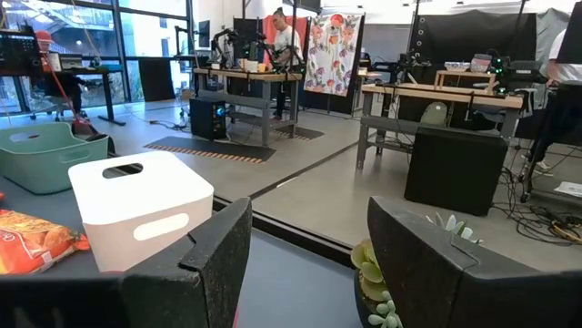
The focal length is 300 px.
1. Please state the horizontal and vertical adjustment that aligns the gripper's axis with the red-trimmed packet.
Options: right by 0.304 metres and down by 0.151 metres | right by 0.304 metres and up by 0.151 metres | left by 0.304 metres and up by 0.151 metres | left by 0.304 metres and down by 0.151 metres
left by 0.304 metres and down by 0.151 metres
2. Need depth of the red-trimmed packet from the camera.
Options: 0.342 metres | 0.158 metres
0.342 metres
